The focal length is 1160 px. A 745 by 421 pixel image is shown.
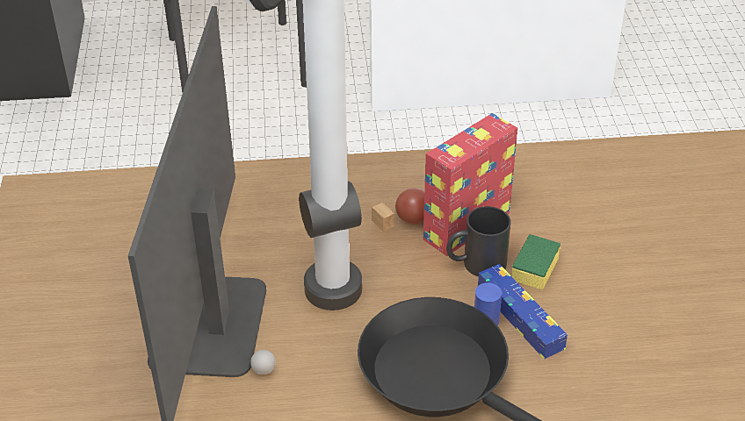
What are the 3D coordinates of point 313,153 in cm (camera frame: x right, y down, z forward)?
(-9.1, -8.7, 177.7)

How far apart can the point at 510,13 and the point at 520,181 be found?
1340 mm

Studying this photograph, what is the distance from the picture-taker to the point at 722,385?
184.5cm

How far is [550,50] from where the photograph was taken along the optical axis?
11.637 ft

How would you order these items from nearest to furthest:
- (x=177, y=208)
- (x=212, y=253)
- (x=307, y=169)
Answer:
(x=177, y=208) < (x=212, y=253) < (x=307, y=169)

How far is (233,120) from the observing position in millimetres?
3615

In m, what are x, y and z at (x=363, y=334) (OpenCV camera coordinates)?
(-0.015, 0.200, 1.871)

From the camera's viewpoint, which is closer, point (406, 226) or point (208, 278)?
point (208, 278)

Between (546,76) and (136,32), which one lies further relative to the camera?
(136,32)

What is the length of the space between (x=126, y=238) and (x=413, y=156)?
57.6 centimetres

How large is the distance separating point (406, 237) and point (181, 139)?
576mm

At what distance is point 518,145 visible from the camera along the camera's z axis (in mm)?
2307

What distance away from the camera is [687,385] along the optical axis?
1845mm

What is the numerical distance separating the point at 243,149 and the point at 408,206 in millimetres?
1499

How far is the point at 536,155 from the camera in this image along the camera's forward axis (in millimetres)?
2282

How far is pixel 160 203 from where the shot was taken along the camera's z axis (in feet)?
5.109

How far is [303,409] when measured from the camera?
1815 millimetres
